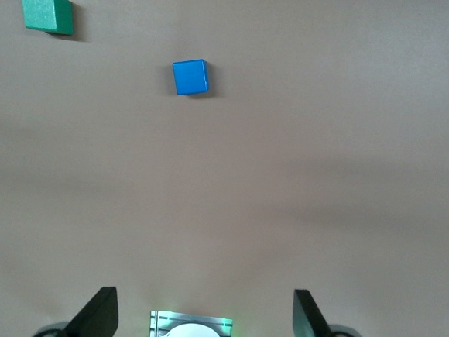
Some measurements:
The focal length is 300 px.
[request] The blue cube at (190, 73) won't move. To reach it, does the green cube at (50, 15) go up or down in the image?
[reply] down
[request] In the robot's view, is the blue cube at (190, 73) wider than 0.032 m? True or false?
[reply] true
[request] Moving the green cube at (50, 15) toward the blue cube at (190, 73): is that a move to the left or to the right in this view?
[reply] right
